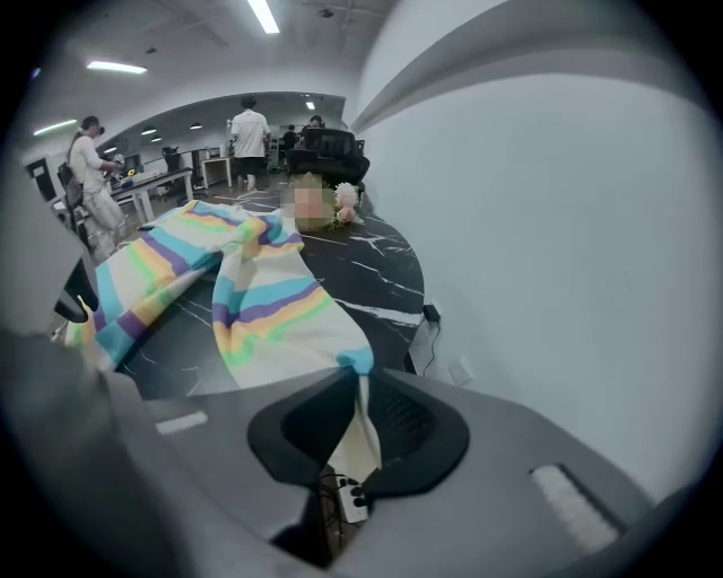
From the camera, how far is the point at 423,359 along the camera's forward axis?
0.737 m

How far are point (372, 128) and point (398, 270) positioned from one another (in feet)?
8.038

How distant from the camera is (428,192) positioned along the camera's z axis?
29.31 inches

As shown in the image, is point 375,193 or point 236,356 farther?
point 375,193

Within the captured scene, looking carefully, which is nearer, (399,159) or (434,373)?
(434,373)

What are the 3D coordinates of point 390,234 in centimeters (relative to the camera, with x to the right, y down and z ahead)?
(6.2, -12.5, 42.3)

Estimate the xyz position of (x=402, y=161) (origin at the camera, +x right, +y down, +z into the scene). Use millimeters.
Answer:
(251, -826, 1005)

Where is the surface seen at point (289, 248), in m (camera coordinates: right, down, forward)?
(-0.118, -0.053, 0.249)

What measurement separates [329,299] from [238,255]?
5.36 inches

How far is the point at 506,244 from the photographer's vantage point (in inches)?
15.21

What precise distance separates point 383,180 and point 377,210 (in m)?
0.278

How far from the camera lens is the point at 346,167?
0.931m

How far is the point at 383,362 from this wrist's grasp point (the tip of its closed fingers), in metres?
0.067

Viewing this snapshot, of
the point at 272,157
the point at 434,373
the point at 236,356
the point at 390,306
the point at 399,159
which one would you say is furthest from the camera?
the point at 272,157

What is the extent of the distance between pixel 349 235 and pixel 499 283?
0.430 m

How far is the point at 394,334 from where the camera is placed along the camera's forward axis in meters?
0.193

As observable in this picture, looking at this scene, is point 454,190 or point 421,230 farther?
point 421,230

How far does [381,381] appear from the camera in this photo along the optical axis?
8.9 centimetres

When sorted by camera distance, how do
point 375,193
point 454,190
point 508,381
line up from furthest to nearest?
point 375,193, point 454,190, point 508,381

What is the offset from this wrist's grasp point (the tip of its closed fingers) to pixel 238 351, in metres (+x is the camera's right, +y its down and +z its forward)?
(-0.113, 0.012, 0.027)

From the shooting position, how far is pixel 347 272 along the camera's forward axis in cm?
26.7

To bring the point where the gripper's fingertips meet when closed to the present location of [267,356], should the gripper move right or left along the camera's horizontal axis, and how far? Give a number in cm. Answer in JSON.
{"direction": "left", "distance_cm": 8.0}

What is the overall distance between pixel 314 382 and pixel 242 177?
5.330m

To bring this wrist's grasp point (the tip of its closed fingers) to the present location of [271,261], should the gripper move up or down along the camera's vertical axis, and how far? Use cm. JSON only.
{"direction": "up", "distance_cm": 8.4}

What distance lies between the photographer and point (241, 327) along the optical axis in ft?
0.478

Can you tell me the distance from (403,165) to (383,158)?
20.59 inches

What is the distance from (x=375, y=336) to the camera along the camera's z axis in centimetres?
18.6
